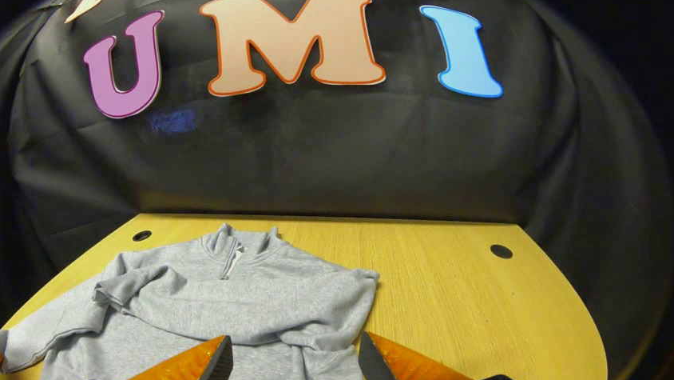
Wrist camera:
> The black cloth wall located at (294, 165) from the sweatshirt located at (262, 317), distance in meters? Number only.
0.376
> Seen from the camera, which is farther off, the sweatshirt located at (262, 317) or the spot at (488, 267)?
spot at (488, 267)
> What is the distance between the camera and the spot at (395, 244) in meters? Number only.
0.493
> How much distance separates the camera from the spot at (427, 149) in meters? Number only.
0.530
> Determine whether the table located at (485, 317) is positioned farther from the camera than the black cloth wall located at (294, 165).
no
> does the camera sit more than 0.9 meters from the spot at (453, 230)
no
